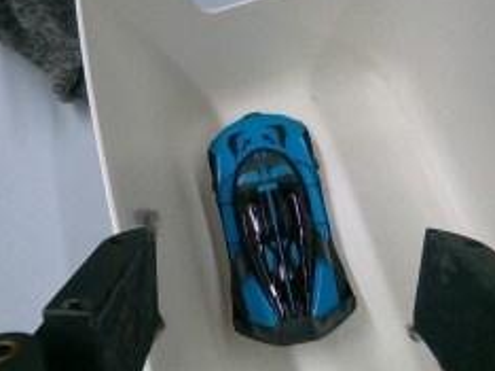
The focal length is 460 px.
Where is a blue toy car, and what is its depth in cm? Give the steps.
Position in the image: (280, 230)
Edges: (224, 236), (329, 220)
Size in pixels = √((329 - 224)² + (236 - 220)²) = 106 px
Actual size ≈ 6.3 cm
Distance from the camera = focal length · actual size / size in pixels = 460 · 6.3 / 106 = 27.3 cm
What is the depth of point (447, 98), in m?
0.28
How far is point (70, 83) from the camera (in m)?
0.32
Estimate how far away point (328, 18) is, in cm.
29.6
